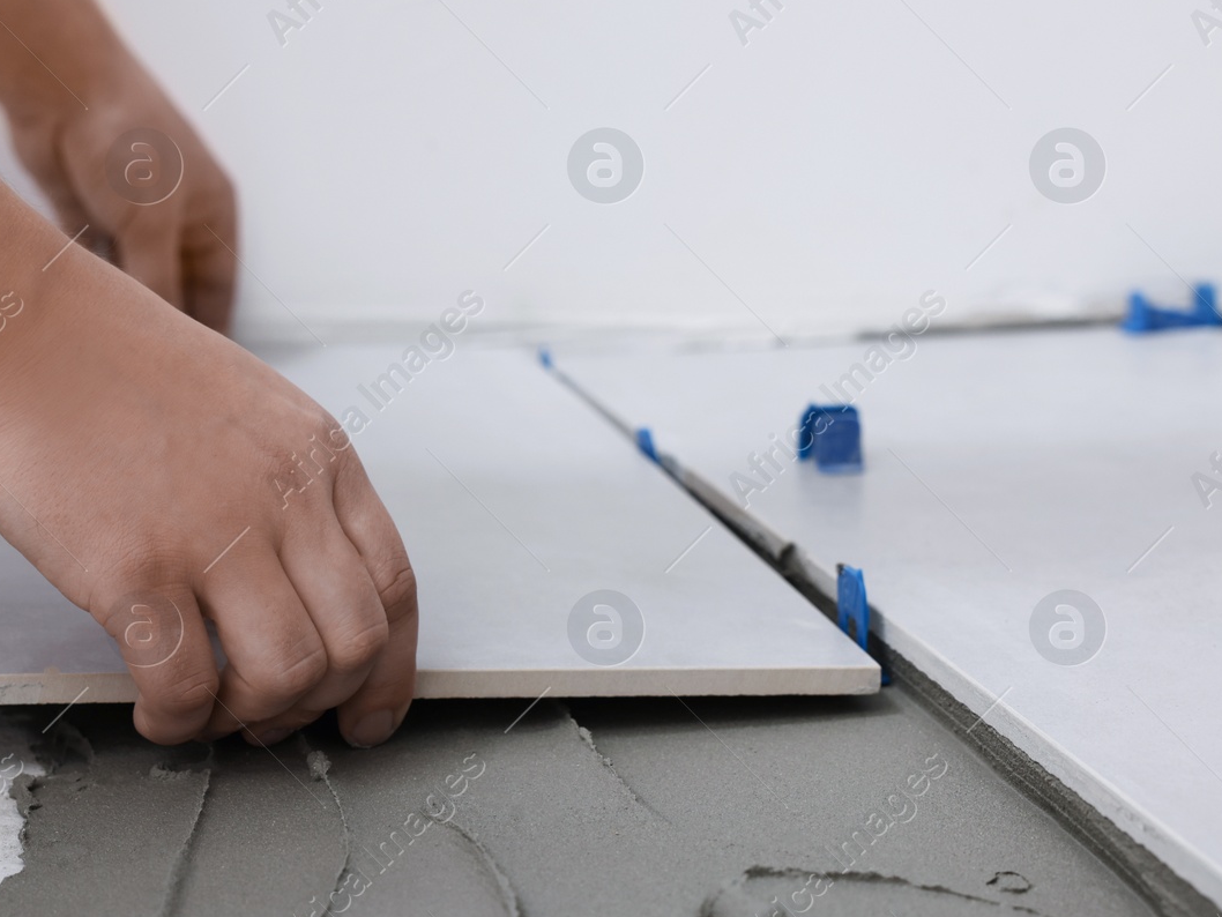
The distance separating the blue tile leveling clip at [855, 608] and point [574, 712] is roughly 88 mm.
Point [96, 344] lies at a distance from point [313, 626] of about 81 mm.
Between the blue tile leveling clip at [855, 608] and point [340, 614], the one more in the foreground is point [340, 614].
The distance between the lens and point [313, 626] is 381 mm.
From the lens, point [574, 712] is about 423 mm away.
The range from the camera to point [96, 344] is 385 mm.
